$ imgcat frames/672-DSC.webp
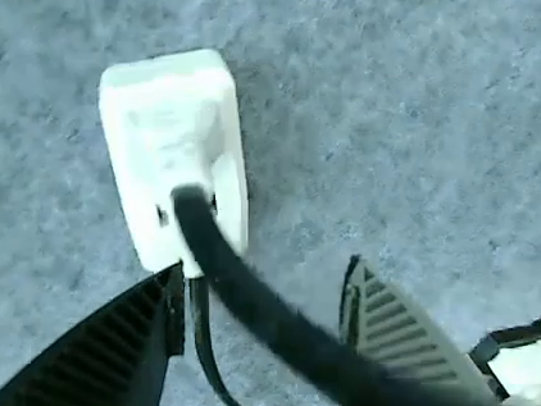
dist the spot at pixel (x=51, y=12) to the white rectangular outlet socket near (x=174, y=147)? About 4.2 centimetres
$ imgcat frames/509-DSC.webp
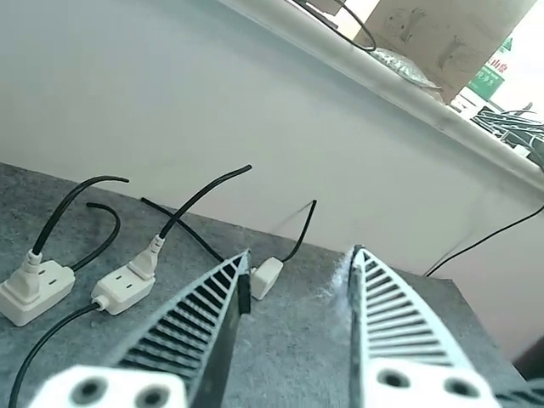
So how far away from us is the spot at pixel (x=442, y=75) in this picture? About 49.3 centimetres
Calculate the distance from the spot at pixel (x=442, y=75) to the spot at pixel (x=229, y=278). About 48.2 centimetres
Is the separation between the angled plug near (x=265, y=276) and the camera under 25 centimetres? No
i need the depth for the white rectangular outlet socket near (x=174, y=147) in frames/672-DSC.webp About 11.6 centimetres
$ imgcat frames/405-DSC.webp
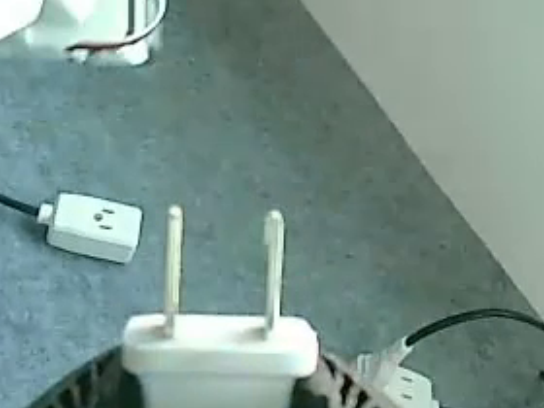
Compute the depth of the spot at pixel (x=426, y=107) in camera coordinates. About 66.8 centimetres
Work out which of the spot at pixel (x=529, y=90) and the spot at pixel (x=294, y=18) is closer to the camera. The spot at pixel (x=529, y=90)
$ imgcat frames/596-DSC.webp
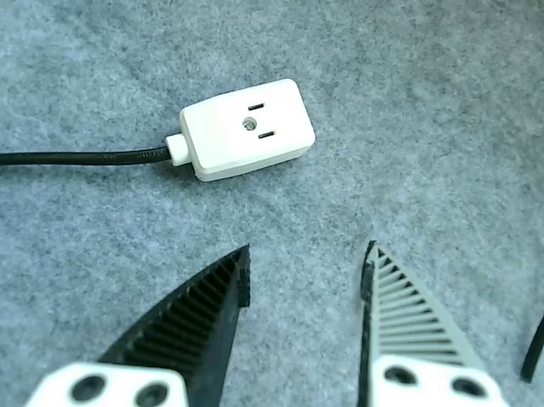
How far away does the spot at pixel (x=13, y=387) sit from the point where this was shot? About 13.3 centimetres
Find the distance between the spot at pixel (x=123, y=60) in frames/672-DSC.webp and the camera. About 13.2 centimetres
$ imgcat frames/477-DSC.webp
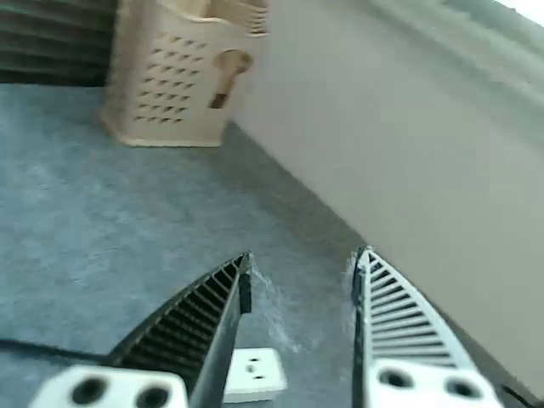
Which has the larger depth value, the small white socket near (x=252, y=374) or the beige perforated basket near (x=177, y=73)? The beige perforated basket
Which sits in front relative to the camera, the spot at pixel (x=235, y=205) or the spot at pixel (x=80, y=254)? The spot at pixel (x=80, y=254)
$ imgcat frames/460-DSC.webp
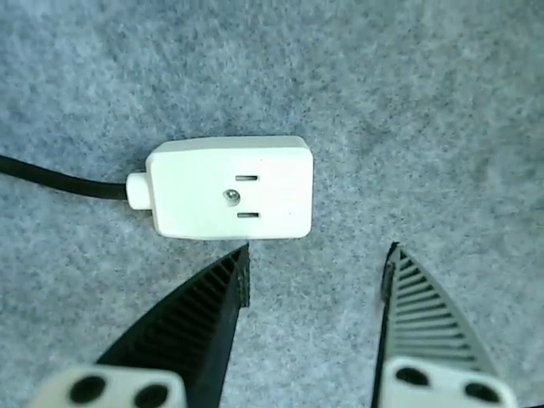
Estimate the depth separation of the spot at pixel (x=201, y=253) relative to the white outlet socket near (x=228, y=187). About 2.8 centimetres
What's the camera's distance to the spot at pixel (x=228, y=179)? About 11.5 centimetres
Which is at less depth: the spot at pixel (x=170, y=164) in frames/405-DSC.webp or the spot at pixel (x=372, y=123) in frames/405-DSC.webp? The spot at pixel (x=170, y=164) in frames/405-DSC.webp
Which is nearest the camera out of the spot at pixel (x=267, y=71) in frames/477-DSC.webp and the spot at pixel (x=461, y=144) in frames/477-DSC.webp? The spot at pixel (x=461, y=144) in frames/477-DSC.webp
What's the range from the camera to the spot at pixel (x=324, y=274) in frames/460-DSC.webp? About 15.0 centimetres
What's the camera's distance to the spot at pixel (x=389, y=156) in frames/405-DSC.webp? About 65.3 centimetres
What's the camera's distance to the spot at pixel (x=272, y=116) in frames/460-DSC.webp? About 12.8 centimetres
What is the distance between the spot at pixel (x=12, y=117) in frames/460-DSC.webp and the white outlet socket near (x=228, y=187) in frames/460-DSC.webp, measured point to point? About 7.4 centimetres
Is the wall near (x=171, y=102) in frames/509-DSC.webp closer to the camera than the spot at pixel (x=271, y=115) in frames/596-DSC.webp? No
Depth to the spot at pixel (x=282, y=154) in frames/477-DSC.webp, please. About 54.8 centimetres
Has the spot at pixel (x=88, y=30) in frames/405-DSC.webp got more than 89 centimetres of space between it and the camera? No
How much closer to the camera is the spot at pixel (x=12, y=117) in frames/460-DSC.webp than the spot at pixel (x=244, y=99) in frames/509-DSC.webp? 31.5 centimetres
